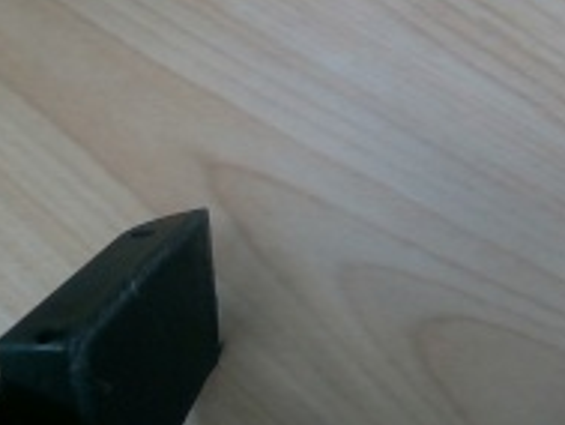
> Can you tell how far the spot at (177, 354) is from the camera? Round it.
Close to 8 centimetres.
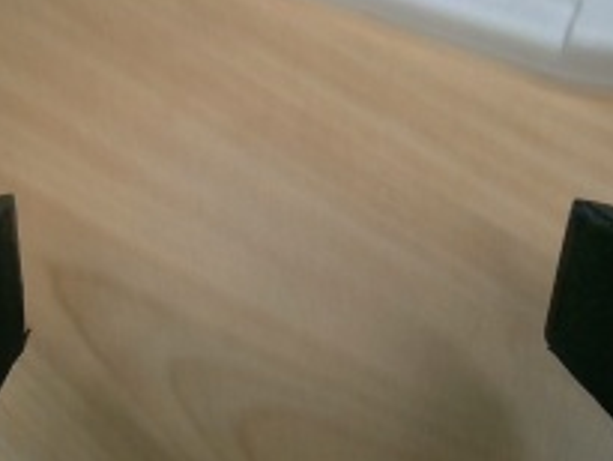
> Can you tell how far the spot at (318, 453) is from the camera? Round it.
Close to 11 centimetres.
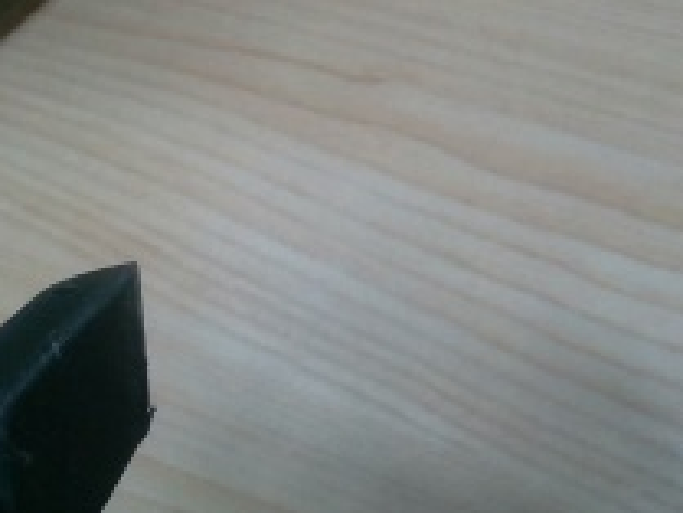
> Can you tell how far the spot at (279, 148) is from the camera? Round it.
Close to 18 centimetres.
